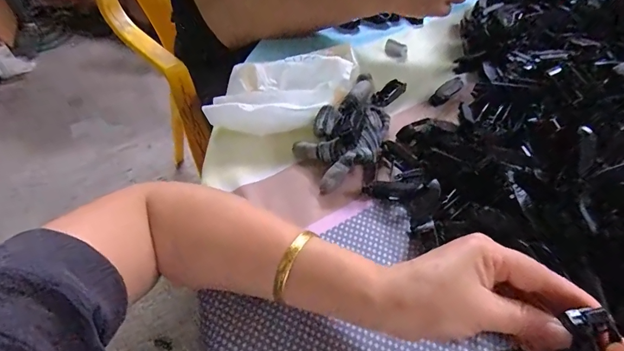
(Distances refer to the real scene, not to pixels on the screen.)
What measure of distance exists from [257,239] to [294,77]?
8.30 inches

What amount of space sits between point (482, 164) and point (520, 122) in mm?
65

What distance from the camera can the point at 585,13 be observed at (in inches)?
18.50

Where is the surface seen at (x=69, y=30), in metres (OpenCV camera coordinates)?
(-1.480, -0.882, 2.307)

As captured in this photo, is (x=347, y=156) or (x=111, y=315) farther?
(x=347, y=156)

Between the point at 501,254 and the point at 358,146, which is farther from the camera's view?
the point at 358,146

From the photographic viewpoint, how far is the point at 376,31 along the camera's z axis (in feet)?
1.890

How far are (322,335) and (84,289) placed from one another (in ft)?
0.540

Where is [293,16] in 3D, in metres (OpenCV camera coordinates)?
(-0.028, -0.244, 0.587)

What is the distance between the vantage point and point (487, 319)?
219 millimetres

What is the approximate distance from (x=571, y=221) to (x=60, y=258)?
0.353 metres

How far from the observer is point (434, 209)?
33.8 cm

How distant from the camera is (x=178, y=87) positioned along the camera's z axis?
3.288 ft

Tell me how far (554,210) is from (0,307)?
1.197ft

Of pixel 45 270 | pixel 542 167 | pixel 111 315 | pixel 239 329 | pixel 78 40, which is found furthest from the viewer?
pixel 78 40

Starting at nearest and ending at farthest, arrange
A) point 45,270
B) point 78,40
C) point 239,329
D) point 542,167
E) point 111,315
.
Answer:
1. point 45,270
2. point 111,315
3. point 239,329
4. point 542,167
5. point 78,40

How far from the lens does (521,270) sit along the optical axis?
0.230m

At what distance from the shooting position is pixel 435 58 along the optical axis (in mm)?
527

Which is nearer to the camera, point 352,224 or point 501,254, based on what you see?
point 501,254

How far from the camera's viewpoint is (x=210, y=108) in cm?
40.9

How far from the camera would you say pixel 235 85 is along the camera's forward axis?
436 mm

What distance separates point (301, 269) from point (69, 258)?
0.142 m

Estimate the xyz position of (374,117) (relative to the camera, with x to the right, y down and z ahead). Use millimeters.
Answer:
(66, -60, 405)
